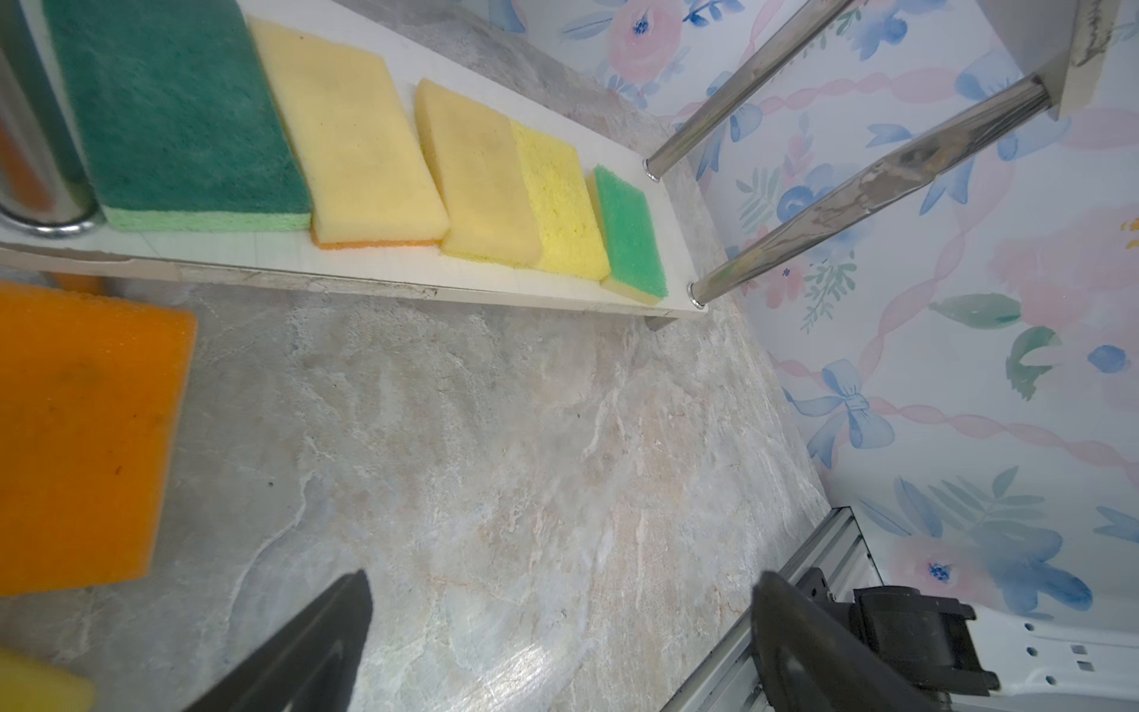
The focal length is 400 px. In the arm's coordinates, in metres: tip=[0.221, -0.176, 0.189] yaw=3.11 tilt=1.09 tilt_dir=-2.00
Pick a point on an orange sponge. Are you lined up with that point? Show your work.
Orange sponge: at (92, 354)
Where the gripper would land if lowered straight down: (362, 597)
Error right in the image ≈ -0.137 m
Error up in the image ≈ 0.091 m
Image right, in the arm's axes = (cos(yaw), sin(yaw)) = (cos(3.11), sin(3.11)) = (-1.000, 0.032)
Image up, in the arm's axes = (-sin(yaw), cos(yaw)) = (-0.032, -1.000)
Move = error right × image right + error up × image up = -0.137 × (-1.000, 0.032) + 0.091 × (-0.032, -1.000) = (0.134, -0.095) m
Target = tip + move = (0.221, -0.176) + (0.134, -0.095) = (0.355, -0.271) m
Distance to move = √(0.134² + (-0.095)²) = 0.164 m
Lined up (within 0.02 m)? 0.164 ≥ 0.02, so no
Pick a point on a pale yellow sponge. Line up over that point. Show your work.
Pale yellow sponge: at (377, 203)
Where the gripper would land if lowered straight down: (362, 597)
Error right in the image ≈ -0.051 m, after correcting for the viewing angle (in raw pixels, the point is right of the landing spot)
Error up in the image ≈ 0.174 m
Image right, in the arm's axes = (cos(yaw), sin(yaw)) = (cos(3.11), sin(3.11)) = (-1.000, 0.032)
Image up, in the arm's axes = (-sin(yaw), cos(yaw)) = (-0.032, -1.000)
Move = error right × image right + error up × image up = -0.051 × (-1.000, 0.032) + 0.174 × (-0.032, -1.000) = (0.045, -0.176) m
Target = tip + move = (0.221, -0.176) + (0.045, -0.176) = (0.266, -0.352) m
Distance to move = √(0.045² + (-0.176)²) = 0.182 m
Lined up before the move (within 0.02 m)? 0.182 ≥ 0.02, so no
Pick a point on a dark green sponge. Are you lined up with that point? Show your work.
Dark green sponge: at (191, 164)
Where the gripper would land if lowered straight down: (362, 597)
Error right in the image ≈ -0.120 m
Error up in the image ≈ 0.150 m
Image right, in the arm's axes = (cos(yaw), sin(yaw)) = (cos(3.11), sin(3.11)) = (-1.000, 0.032)
Image up, in the arm's axes = (-sin(yaw), cos(yaw)) = (-0.032, -1.000)
Move = error right × image right + error up × image up = -0.120 × (-1.000, 0.032) + 0.150 × (-0.032, -1.000) = (0.115, -0.154) m
Target = tip + move = (0.221, -0.176) + (0.115, -0.154) = (0.336, -0.330) m
Distance to move = √(0.115² + (-0.154)²) = 0.192 m
Lined up (within 0.02 m)? 0.192 ≥ 0.02, so no
